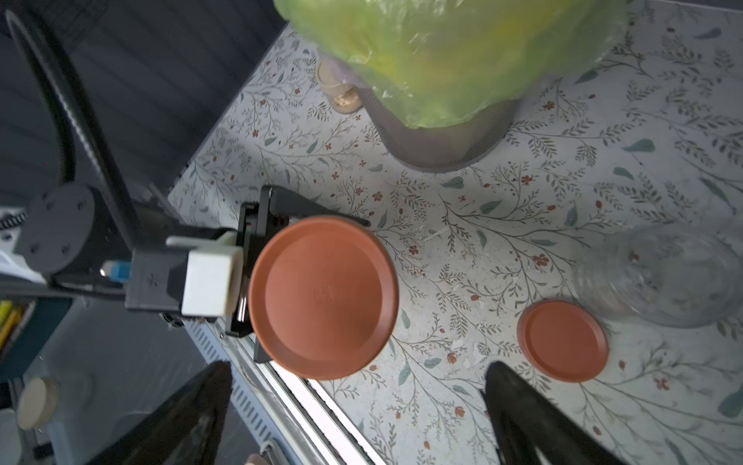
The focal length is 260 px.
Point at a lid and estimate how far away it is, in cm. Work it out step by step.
Location: (323, 278)
Edges: (248, 298), (398, 298)
Span in the image = 398 - 248 = 150 px
Actual span ~ 7.7 cm
Depth = focal length * actual span / span in the image = 260 * 7.7 / 150 = 13.3 cm
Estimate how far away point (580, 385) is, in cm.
29.8
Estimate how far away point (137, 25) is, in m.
0.500
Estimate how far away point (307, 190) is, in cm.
49.3
